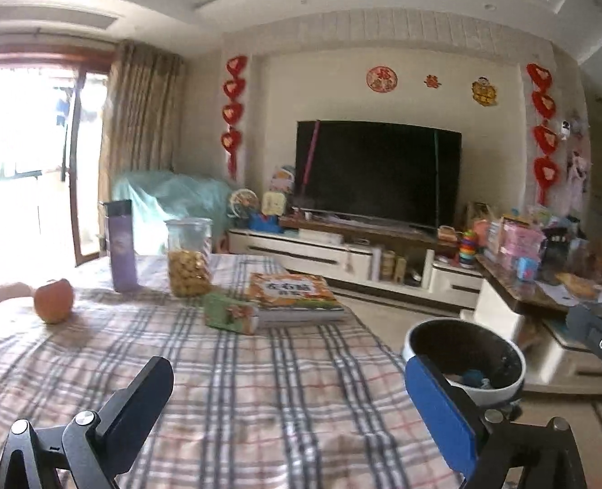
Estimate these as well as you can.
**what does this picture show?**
a living room with a large tv and red wall decorations, seen from behind a gripper over a table with a plaid cloth.

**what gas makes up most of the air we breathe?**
nitrogen

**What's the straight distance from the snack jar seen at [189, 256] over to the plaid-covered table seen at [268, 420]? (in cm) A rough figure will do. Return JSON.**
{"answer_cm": 36}

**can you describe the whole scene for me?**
it's a living room seen over a table with a plaid cloth, which holds an apple, a purple bottle, a clear container of snacks and some books. behind it, a big tv sits on a low cabinet, with red decorations hanging on the wall to either side. there's a dark bin on the right by a cluttered surface, and bright light comes in from the left.

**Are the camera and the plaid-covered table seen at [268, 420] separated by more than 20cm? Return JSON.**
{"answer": true}

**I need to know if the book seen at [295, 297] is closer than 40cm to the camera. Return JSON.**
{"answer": false}

